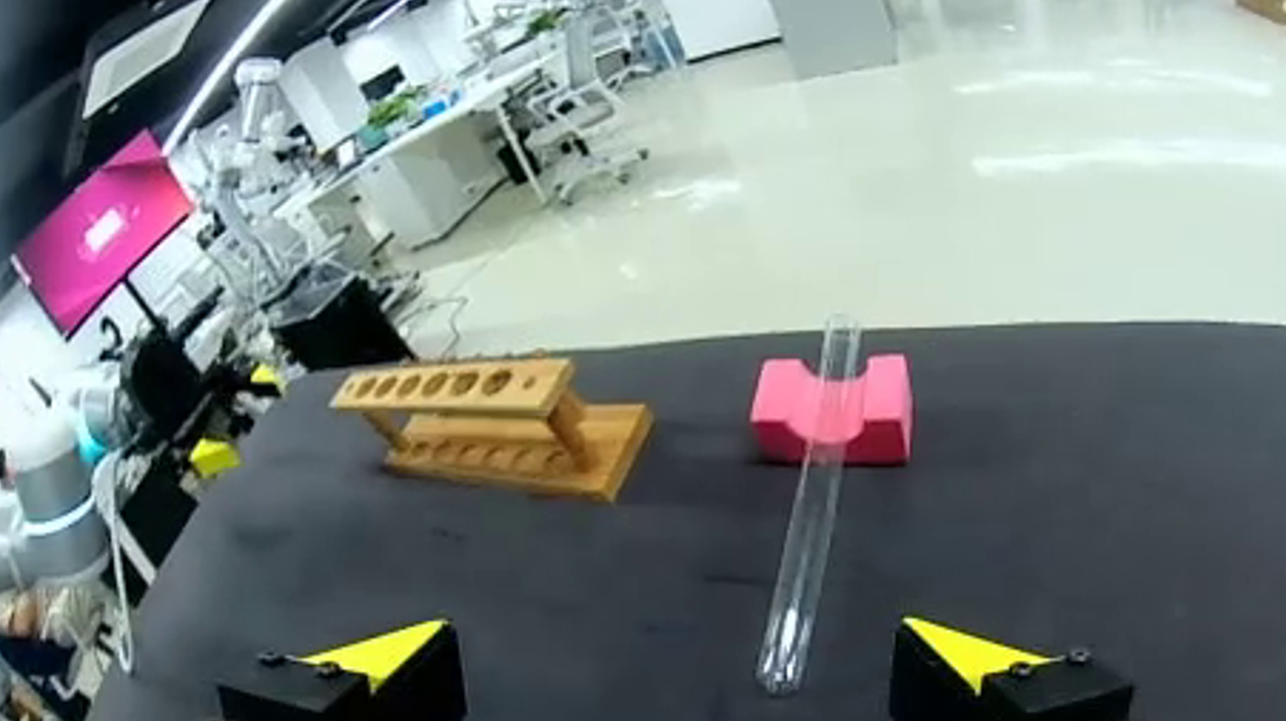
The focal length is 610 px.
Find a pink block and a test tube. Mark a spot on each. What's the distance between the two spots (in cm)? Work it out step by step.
Pink block: at (879, 437), depth ≈ 29.2 cm
Test tube: at (822, 468), depth ≈ 31.0 cm
Offset across the image ≈ 3.1 cm
Depth offset = 31.0 − 29.2 = 1.8 cm
Straight-line distance = √(offset across the image² + depth offset²) = √(3.1² + 1.8²) = 3.6 cm
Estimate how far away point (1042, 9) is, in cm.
309.4
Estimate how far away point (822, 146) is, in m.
2.543
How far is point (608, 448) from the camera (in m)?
0.371
